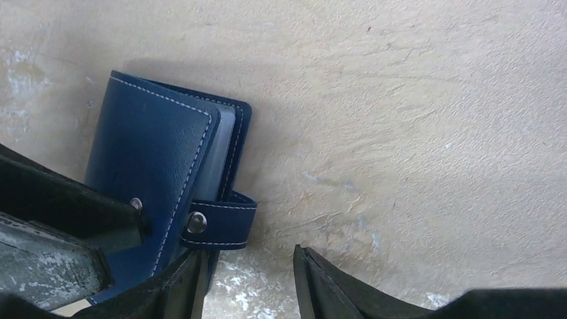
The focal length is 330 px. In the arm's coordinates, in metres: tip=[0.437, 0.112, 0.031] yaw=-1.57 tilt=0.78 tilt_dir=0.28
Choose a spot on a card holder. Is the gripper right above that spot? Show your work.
Card holder: at (159, 118)
Where the gripper would land: (259, 255)
Error right in the image ~ -0.033 m
Error up in the image ~ 0.064 m
Image right, in the arm's axes = (cos(yaw), sin(yaw)) = (cos(-1.57), sin(-1.57)) = (0.001, -1.000)
Image up, in the arm's axes = (-sin(yaw), cos(yaw)) = (1.000, 0.001)
Move = error right * image right + error up * image up = -0.033 * (0.001, -1.000) + 0.064 * (1.000, 0.001) = (0.064, 0.033) m
Target = tip + move = (0.437, 0.112) + (0.064, 0.033) = (0.501, 0.145) m
Length of the move = sqrt(0.064**2 + 0.033**2) = 0.072 m
Lined up (within 0.02 m)? 0.072 >= 0.02, so no
